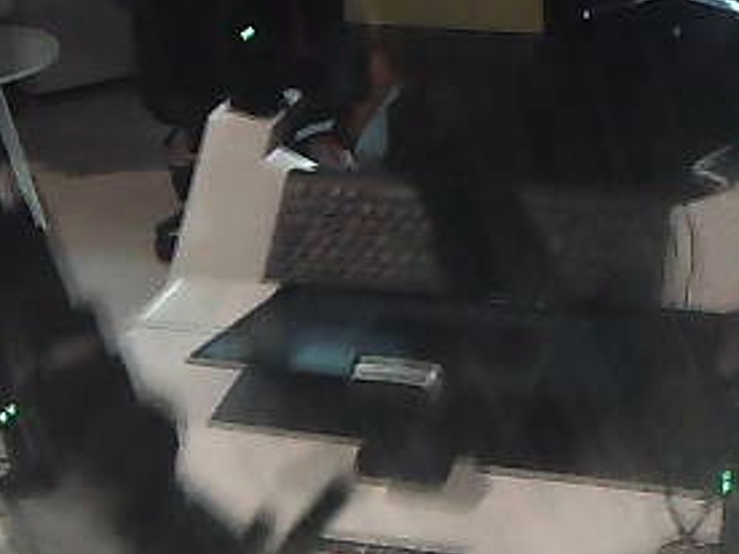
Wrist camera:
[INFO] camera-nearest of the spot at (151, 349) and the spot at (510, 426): spot at (510, 426)
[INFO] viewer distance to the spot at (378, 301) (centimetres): 129.9
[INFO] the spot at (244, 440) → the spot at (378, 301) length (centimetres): 23.9
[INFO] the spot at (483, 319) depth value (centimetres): 123.6
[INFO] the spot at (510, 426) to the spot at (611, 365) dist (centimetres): 12.8
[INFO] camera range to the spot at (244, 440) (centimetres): 113.7
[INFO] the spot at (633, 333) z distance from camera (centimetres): 118.9
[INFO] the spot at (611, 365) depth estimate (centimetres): 113.4
